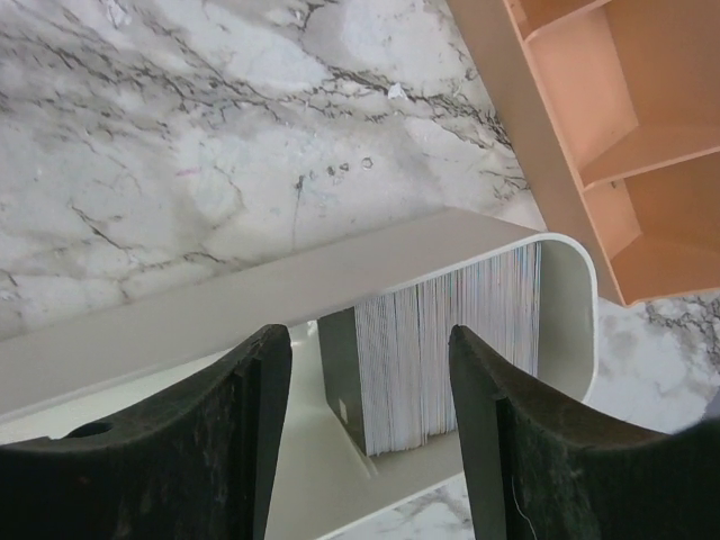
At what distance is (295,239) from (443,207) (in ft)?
0.271

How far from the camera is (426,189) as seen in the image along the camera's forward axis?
0.259 m

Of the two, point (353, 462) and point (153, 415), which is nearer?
point (153, 415)

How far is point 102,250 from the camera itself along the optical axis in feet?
0.713

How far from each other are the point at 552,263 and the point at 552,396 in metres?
0.144

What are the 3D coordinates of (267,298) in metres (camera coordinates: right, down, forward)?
(-0.036, 0.011, 0.191)

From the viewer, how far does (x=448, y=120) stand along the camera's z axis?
252mm

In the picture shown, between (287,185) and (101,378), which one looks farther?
(287,185)

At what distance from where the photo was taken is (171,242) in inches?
8.88

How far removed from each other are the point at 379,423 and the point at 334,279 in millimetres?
73

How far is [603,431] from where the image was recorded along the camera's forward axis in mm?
65

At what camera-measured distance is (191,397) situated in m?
0.090

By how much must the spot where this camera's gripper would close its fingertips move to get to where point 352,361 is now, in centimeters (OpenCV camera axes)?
(-0.6, 2.0, 6.4)

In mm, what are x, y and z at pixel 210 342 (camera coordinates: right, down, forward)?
(-49, 24, 163)

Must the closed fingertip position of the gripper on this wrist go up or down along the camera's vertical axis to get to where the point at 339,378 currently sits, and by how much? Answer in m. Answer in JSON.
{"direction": "down", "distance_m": 0.033}

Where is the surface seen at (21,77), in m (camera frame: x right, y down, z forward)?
(-0.129, -0.074, 0.192)

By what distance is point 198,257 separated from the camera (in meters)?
0.231

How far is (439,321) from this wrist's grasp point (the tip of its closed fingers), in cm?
7.3

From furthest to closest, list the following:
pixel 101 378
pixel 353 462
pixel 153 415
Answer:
pixel 353 462 → pixel 101 378 → pixel 153 415

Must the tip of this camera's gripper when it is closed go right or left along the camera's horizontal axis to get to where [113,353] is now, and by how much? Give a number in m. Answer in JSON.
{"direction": "left", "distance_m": 0.088}

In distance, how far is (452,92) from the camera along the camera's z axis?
249 millimetres

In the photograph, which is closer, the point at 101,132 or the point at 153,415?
the point at 153,415

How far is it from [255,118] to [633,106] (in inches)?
7.79

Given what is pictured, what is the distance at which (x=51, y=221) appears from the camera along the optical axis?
20.8cm

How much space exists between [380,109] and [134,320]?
147 millimetres

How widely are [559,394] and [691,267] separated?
23.8cm

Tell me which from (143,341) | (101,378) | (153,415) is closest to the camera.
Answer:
(153,415)
